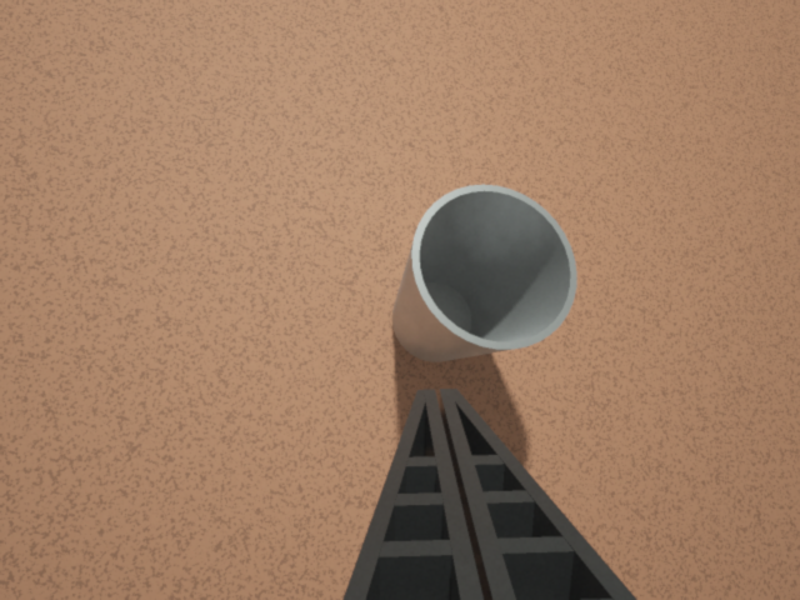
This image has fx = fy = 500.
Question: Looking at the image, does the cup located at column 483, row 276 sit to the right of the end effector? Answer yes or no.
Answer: yes

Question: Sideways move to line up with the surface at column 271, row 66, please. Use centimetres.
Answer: 8.3 centimetres to the left

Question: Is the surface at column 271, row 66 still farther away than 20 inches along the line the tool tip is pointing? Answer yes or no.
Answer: no

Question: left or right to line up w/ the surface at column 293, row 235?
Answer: left

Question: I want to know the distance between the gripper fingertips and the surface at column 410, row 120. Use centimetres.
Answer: 26.5 centimetres

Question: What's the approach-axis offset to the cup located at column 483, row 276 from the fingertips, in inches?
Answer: 6.6 inches

